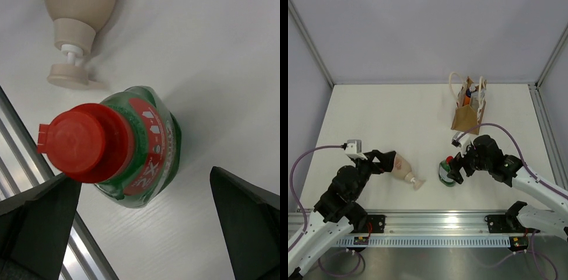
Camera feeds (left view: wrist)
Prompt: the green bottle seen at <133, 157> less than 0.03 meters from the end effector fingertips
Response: No

